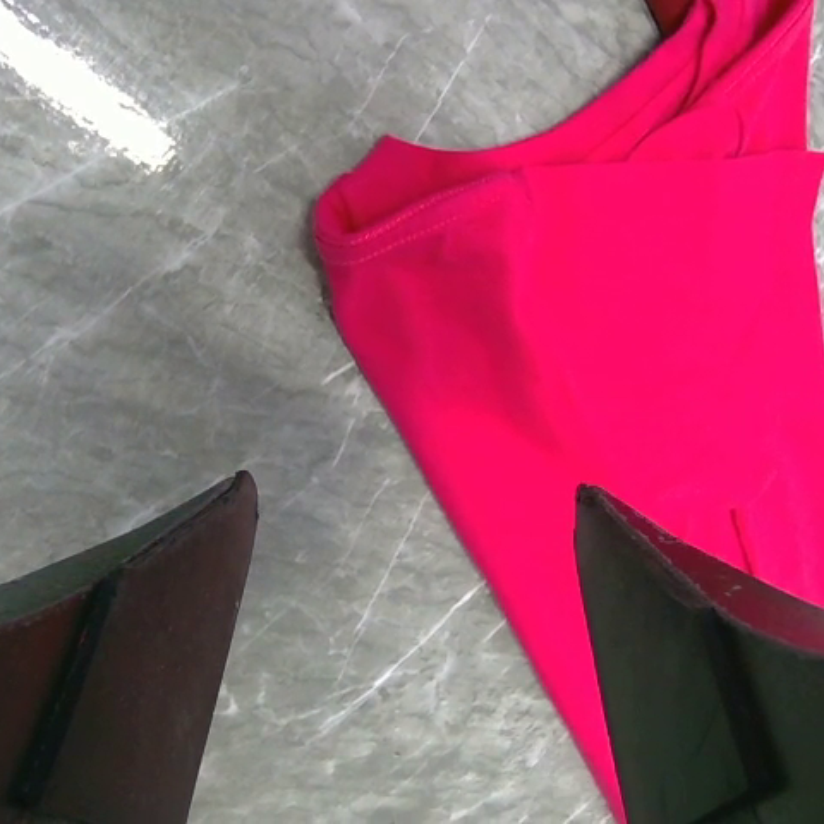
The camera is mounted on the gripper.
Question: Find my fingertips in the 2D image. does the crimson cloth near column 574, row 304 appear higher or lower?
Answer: In the 2D image, the crimson cloth near column 574, row 304 appears higher than the fingertips.

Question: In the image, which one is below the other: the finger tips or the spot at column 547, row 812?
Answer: The spot at column 547, row 812 appears below the finger tips in the image.

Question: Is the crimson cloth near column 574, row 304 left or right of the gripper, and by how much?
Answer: I'd say 6.2 centimeters right.

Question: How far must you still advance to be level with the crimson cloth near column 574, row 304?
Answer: The crimson cloth near column 574, row 304: 14.1 centimeters.

